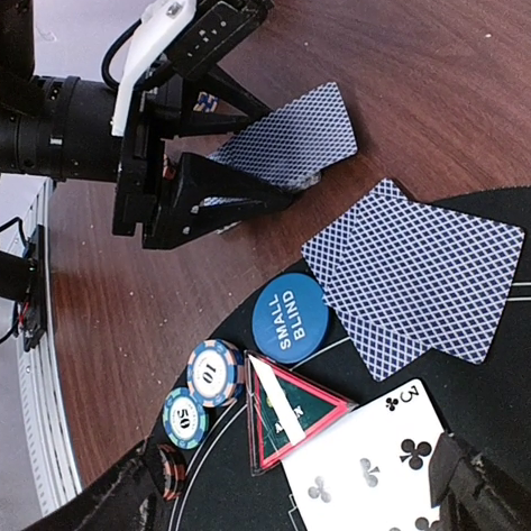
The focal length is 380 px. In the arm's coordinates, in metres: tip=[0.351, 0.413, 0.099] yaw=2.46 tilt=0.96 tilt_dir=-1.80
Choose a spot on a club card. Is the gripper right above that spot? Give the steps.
Club card: pixel (357, 477)
Where the gripper would land: (393, 439)
Error right in the image ≈ -0.019 m
Error up in the image ≈ -0.018 m
Image right, in the arm's axes = (cos(yaw), sin(yaw)) = (cos(2.46), sin(2.46)) = (-0.777, 0.630)
Image up, in the arm's axes = (-sin(yaw), cos(yaw)) = (-0.630, -0.777)
Move = error right × image right + error up × image up = -0.019 × (-0.777, 0.630) + (-0.018) × (-0.630, -0.777) = (0.026, 0.002) m
New position = tip + move = (0.351, 0.413) + (0.026, 0.002) = (0.377, 0.415) m
Distance to move = √(0.026² + 0.002²) = 0.026 m
Lined up (within 0.02 m)? 0.026 ≥ 0.02, so no
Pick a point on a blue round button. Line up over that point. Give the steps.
Blue round button: pixel (290, 322)
Where the gripper would land: (393, 439)
Error right in the image ≈ -0.050 m
Error up in the image ≈ 0.062 m
Image right, in the arm's axes = (cos(yaw), sin(yaw)) = (cos(2.46), sin(2.46)) = (-0.777, 0.630)
Image up, in the arm's axes = (-sin(yaw), cos(yaw)) = (-0.630, -0.777)
Move = error right × image right + error up × image up = -0.050 × (-0.777, 0.630) + 0.062 × (-0.630, -0.777) = (0.000, -0.080) m
New position = tip + move = (0.351, 0.413) + (0.000, -0.080) = (0.351, 0.333) m
Distance to move = √(0.000² + (-0.080)²) = 0.080 m
Lined up to begin with (within 0.02 m)? 0.080 ≥ 0.02, so no
